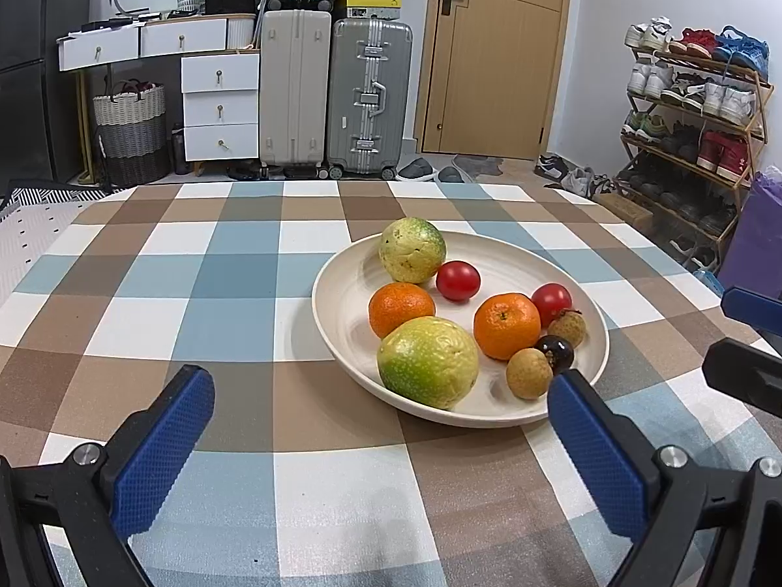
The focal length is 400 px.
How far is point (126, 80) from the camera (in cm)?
168.0
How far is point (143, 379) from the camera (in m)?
0.196
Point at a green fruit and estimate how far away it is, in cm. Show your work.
Position in the image: (429, 360)
Edges: (382, 341), (476, 378)
Apparent size = √((476 - 382)² + (378 - 341)²) = 101 px
Physical size ≈ 4.9 cm
Distance from the camera = focal length · physical size / apparent size = 400 · 4.9 / 101 = 19.4 cm
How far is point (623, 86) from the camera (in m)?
1.758
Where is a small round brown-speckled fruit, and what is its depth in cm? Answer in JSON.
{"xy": [530, 375], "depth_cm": 19.9}
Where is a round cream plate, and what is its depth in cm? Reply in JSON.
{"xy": [345, 283], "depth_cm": 28.6}
